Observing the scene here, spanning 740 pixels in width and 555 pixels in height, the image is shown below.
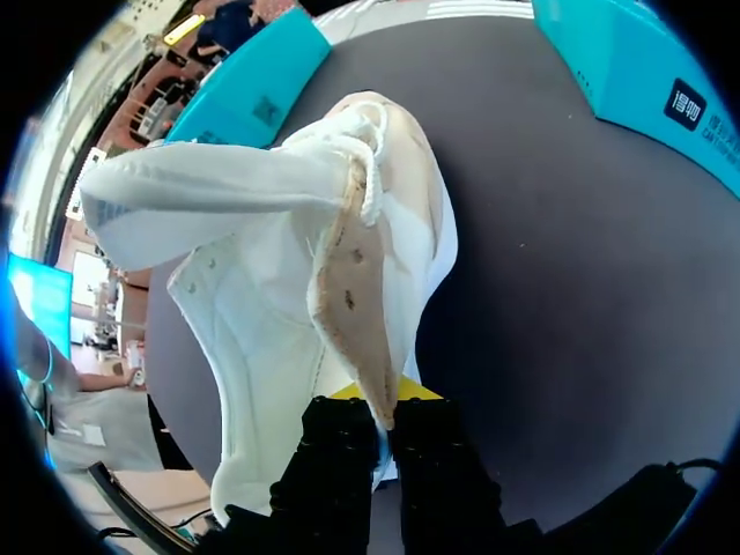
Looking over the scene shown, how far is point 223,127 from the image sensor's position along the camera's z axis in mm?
243

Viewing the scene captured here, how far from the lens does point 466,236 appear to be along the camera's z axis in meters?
0.163

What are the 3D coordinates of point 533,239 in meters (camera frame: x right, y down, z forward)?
(0.101, -0.031, 0.143)

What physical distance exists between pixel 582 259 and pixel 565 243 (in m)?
0.017

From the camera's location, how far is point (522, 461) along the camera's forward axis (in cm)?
11.6

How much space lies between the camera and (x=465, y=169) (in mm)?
171

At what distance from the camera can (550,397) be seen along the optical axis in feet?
0.394

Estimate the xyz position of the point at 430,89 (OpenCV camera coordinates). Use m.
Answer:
(0.049, -0.212, 0.200)

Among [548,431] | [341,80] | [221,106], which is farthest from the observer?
[341,80]

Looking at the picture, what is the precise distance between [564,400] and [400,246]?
14.6cm

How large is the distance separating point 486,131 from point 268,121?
0.297 meters

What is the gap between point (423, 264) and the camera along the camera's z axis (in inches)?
4.38

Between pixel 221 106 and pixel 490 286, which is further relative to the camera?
pixel 221 106

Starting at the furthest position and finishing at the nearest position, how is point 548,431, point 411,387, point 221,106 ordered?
point 221,106 → point 548,431 → point 411,387

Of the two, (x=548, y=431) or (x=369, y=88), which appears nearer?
(x=548, y=431)

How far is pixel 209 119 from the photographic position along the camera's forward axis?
21.8 cm

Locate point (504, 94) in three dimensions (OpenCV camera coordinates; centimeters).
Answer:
(11.9, -19.0, 16.6)

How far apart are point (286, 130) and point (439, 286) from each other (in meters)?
0.319

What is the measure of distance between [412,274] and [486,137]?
6.08 inches

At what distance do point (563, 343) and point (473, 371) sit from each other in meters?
0.064

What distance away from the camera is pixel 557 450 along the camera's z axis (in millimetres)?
107

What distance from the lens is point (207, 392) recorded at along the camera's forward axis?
26.2 cm

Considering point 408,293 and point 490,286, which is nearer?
point 408,293
